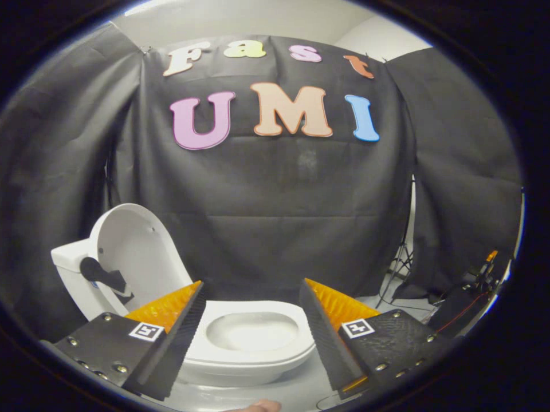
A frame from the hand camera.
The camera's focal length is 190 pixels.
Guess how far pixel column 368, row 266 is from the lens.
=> Approximately 84.0cm.
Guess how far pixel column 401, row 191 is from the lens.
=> Approximately 83.7cm.
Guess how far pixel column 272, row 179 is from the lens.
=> Approximately 75.9cm.
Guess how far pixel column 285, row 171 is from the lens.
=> Approximately 76.2cm.
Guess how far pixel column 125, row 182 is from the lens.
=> Approximately 62.0cm.
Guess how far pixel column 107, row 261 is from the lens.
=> Approximately 24.5cm.
